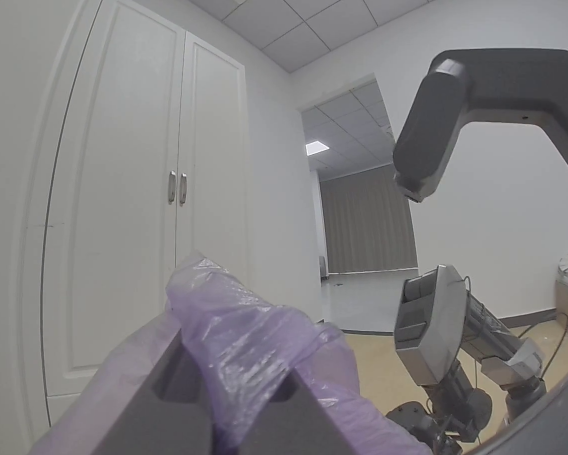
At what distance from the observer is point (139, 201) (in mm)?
695

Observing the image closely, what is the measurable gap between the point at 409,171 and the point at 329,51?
313.6 centimetres

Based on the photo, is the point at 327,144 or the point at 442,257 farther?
the point at 327,144

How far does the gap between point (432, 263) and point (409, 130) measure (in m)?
2.306

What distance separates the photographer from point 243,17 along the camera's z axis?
1.928 m

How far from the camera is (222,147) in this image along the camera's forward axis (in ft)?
3.326

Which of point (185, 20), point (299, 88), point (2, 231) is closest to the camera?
point (2, 231)

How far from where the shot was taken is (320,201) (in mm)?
7390

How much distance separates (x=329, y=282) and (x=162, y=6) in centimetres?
605.3

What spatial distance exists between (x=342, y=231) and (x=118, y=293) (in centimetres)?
697.6

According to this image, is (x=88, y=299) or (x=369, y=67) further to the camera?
(x=369, y=67)

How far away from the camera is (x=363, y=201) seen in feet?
23.041

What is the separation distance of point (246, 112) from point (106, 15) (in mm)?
748

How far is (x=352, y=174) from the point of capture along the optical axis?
23.717 feet

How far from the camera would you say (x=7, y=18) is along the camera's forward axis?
294mm

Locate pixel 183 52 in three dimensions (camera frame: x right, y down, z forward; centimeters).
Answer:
(-39.7, -72.7, 86.2)

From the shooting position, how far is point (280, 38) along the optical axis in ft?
7.545

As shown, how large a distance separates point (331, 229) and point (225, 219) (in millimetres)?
6663

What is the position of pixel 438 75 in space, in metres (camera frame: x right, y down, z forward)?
(0.124, -0.106, 0.167)

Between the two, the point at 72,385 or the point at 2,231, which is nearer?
the point at 2,231

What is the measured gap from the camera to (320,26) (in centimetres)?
217.3

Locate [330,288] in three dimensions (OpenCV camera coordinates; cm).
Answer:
(100.3, 128.7, 567.5)

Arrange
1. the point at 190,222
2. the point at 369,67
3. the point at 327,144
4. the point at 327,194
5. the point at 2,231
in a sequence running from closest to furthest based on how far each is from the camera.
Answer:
the point at 2,231, the point at 190,222, the point at 369,67, the point at 327,144, the point at 327,194
